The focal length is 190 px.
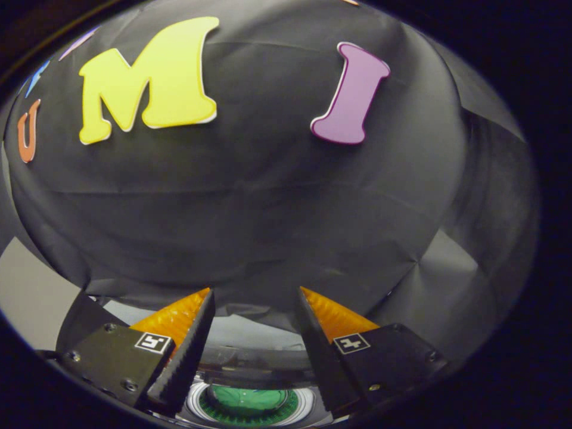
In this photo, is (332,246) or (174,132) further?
(332,246)

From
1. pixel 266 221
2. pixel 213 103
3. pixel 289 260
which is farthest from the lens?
pixel 289 260

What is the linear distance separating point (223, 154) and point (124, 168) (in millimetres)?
264

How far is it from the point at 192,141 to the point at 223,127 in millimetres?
73

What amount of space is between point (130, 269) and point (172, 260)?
29.5 cm

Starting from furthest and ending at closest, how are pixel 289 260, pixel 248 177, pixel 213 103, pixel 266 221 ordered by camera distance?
1. pixel 289 260
2. pixel 266 221
3. pixel 248 177
4. pixel 213 103

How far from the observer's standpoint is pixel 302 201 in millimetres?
485

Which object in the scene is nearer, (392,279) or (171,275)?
(392,279)

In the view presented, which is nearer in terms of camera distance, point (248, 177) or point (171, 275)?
point (248, 177)

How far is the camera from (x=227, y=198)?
447mm

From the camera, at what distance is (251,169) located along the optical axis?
40.4 cm

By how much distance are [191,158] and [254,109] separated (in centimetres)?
17.5

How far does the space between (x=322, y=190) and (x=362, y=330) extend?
1.364 feet

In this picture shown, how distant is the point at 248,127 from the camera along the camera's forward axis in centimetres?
33.2

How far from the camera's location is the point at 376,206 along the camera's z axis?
479mm

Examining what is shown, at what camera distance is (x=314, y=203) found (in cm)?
49.5

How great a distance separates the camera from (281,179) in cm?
43.4

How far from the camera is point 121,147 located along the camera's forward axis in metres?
0.291

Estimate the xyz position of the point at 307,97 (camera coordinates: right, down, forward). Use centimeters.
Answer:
(5.2, -25.8, 30.3)

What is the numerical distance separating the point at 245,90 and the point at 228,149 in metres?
0.148

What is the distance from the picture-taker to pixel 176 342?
61mm

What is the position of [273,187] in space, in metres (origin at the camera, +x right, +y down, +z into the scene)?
(-0.028, -0.073, 0.446)

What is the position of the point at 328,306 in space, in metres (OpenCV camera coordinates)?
(0.032, 0.073, 0.118)
